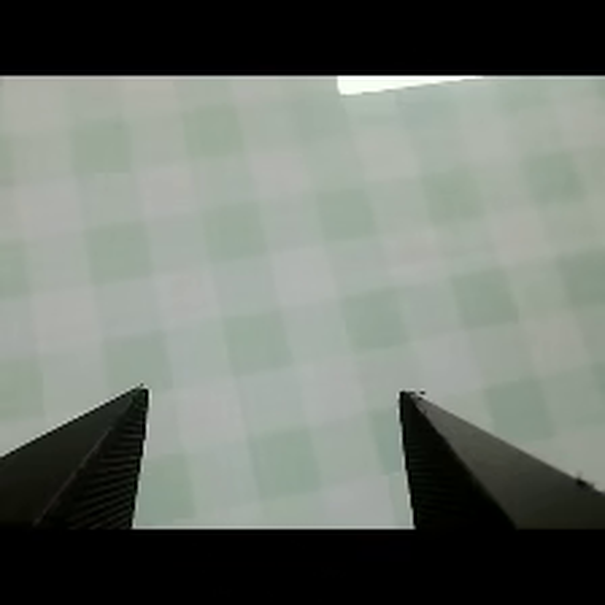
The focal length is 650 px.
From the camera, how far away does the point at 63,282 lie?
41.1 centimetres

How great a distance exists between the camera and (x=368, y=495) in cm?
39.1

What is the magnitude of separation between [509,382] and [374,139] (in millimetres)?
190

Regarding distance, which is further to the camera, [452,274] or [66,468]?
[452,274]

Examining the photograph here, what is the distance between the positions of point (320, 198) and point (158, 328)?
0.139 m

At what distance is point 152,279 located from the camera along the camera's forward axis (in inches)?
16.39

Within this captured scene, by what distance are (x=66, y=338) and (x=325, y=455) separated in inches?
6.89

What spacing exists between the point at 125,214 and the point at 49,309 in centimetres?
7.8

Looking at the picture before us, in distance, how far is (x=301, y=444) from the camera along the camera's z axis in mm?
396

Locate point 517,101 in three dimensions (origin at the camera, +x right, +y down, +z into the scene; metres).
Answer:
(0.172, -0.155, 0.474)

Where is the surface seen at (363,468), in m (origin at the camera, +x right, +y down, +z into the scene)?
(0.049, 0.095, 0.395)

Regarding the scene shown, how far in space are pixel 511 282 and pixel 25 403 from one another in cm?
32.0

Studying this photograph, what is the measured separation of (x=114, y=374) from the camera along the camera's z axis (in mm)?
398

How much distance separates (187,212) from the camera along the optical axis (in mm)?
431

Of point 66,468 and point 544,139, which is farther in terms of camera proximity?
point 544,139

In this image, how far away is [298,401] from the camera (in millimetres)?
403

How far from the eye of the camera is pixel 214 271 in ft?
1.381

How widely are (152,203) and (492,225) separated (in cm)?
23.1

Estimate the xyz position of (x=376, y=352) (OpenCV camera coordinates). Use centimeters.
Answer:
(6.0, 2.5, 41.5)

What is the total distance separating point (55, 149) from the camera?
1.429ft

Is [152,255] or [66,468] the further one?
[152,255]
